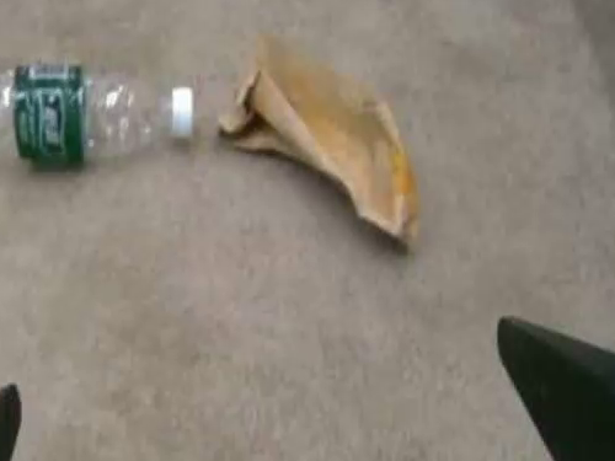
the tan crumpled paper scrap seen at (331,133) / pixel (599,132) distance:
242 mm
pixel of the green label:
(71,113)
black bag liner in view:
False
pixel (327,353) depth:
387 mm
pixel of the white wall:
Not in frame
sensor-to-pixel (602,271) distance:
447 mm
